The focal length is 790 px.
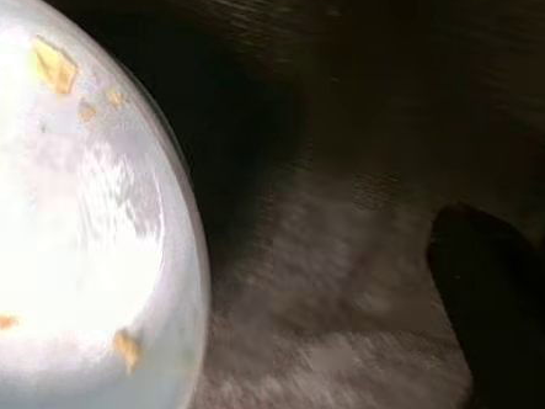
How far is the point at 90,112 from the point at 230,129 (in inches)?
1.26

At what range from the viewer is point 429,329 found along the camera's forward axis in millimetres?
178

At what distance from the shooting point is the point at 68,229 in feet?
0.604

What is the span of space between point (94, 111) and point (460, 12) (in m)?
0.078

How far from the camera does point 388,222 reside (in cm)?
17.4

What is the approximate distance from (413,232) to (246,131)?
41mm

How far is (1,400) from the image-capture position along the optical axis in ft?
0.619

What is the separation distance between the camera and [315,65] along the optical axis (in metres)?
0.170

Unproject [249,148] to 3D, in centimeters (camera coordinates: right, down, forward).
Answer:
(-0.6, -1.2, 17.5)

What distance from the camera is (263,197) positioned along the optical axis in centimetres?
17.7

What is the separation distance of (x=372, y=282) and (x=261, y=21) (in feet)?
0.197

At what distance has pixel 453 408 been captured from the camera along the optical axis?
7.12 inches

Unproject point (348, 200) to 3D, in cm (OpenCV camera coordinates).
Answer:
(1.5, -0.1, 17.5)

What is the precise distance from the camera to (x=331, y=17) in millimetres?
168

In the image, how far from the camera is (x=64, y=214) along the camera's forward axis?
0.183 m

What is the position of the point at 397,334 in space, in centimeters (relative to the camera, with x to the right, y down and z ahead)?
(2.6, 2.8, 17.9)

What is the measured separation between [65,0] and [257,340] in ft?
0.287
